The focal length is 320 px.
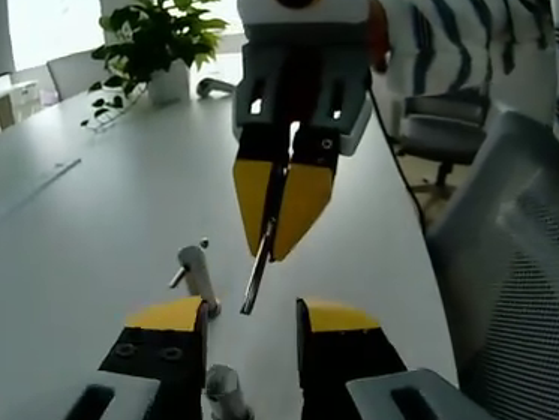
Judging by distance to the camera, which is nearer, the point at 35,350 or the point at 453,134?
the point at 35,350

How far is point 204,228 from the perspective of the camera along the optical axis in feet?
1.161

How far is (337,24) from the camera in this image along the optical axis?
0.150m

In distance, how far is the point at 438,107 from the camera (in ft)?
4.682

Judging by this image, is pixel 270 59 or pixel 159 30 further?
pixel 159 30

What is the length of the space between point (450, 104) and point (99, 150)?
157.9cm

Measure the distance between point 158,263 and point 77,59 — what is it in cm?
168.3

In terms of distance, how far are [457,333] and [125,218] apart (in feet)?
1.318

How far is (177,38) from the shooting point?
74.5 cm

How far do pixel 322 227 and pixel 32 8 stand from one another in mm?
4128

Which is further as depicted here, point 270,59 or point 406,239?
point 406,239

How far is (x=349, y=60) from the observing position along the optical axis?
16.5cm

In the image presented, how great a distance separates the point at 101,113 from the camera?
647 mm

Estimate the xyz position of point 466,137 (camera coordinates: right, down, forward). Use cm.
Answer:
(87.9, -29.9, 127.0)

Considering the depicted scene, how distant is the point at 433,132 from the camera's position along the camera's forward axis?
1316 mm

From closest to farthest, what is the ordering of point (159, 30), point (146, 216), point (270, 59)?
point (270, 59)
point (146, 216)
point (159, 30)

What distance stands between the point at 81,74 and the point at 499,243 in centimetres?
188.7

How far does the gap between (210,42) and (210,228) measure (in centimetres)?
74.6

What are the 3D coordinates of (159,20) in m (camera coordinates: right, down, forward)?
(-0.332, -0.528, 0.734)

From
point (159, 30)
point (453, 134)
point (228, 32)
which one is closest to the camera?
point (159, 30)

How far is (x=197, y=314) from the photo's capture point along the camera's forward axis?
0.328ft

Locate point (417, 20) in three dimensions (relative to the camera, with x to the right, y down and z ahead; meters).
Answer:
(0.119, -0.149, 0.211)

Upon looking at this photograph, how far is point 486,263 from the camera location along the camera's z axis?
10.47 inches
